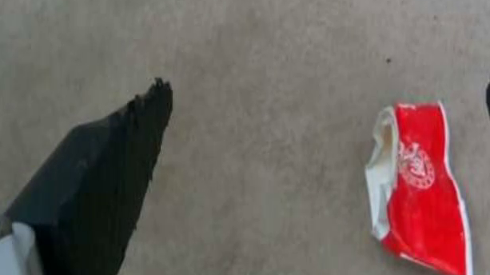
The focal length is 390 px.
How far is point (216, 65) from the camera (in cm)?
53.3
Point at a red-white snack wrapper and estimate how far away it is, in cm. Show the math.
Pixel: (420, 225)
Edges: (369, 201), (459, 191)
Apparent size = sqrt((459 - 369)**2 + (201 - 191)**2) = 91 px
True size ~ 9.2 cm
Distance from the camera = focal length * true size / apparent size = 390 * 9.2 / 91 = 39.4 cm
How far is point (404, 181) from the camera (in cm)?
38.8
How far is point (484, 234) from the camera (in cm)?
39.8
